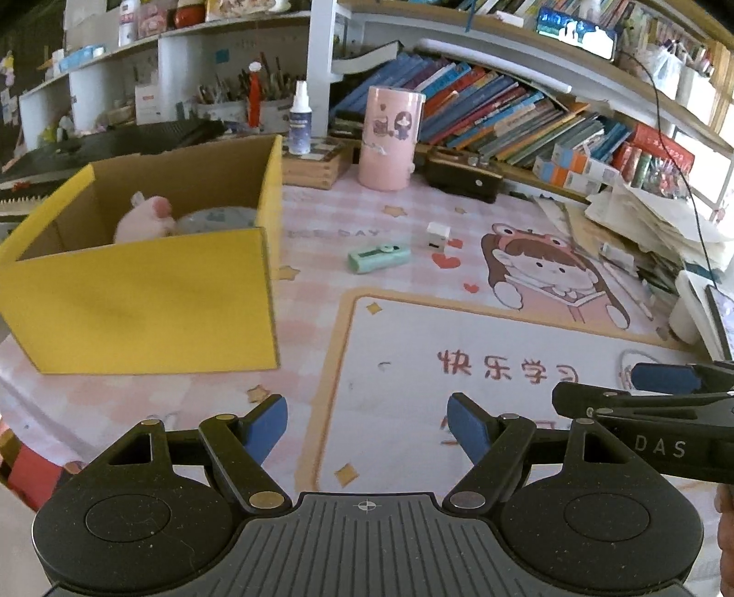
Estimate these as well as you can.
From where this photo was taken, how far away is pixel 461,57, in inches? 18.9 in
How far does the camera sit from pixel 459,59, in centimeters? 49.5 cm
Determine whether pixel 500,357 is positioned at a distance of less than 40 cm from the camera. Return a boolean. true
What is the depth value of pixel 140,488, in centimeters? 5.5 cm
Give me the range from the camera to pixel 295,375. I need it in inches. 9.5 in
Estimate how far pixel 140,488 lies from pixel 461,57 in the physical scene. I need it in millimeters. 702 mm
